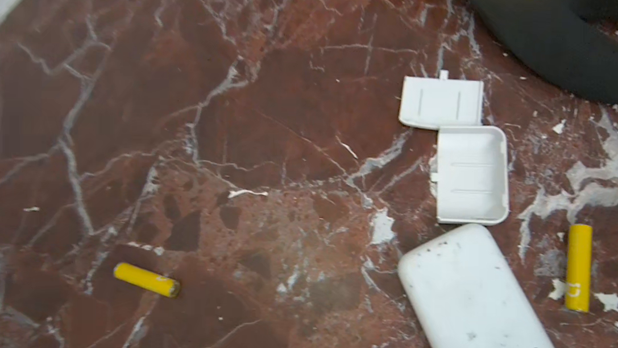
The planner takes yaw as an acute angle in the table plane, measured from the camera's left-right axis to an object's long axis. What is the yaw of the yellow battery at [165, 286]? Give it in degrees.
~16 deg
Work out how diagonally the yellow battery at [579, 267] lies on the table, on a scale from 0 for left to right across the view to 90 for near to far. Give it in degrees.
~81 deg
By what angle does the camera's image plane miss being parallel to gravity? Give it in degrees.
~68 deg
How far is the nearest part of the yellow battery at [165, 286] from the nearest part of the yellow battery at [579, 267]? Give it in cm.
~22.1 cm
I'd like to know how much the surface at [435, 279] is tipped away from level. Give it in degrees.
~1 deg
